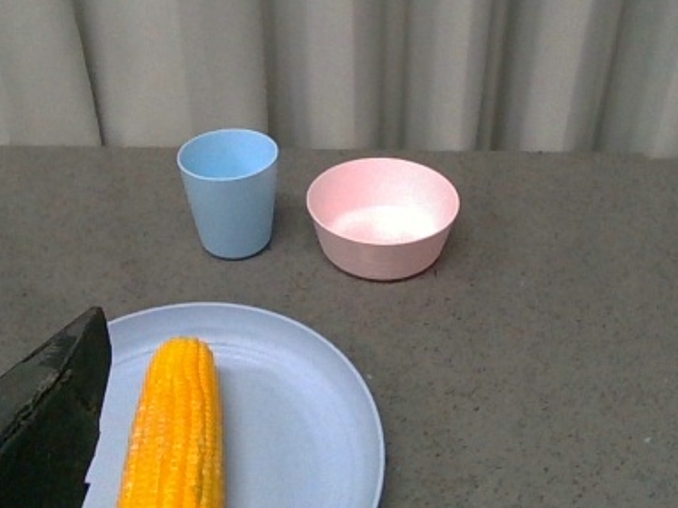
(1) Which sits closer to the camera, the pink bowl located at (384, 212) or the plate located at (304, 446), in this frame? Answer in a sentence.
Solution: Between the plate located at (304, 446) and the pink bowl located at (384, 212), the nearer to the camera turns out to be the plate.
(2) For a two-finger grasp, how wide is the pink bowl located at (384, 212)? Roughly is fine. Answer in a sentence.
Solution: A grasp on the pink bowl located at (384, 212) requires a jaw opening of about 4 inches.
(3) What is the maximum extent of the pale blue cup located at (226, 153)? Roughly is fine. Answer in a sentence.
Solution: In the real world, the longest dimension of the pale blue cup located at (226, 153) is about 4 inches.
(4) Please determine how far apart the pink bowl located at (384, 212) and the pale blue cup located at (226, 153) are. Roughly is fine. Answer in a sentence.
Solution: The Euclidean distance from the pink bowl located at (384, 212) to the pale blue cup located at (226, 153) measures 6 inches.
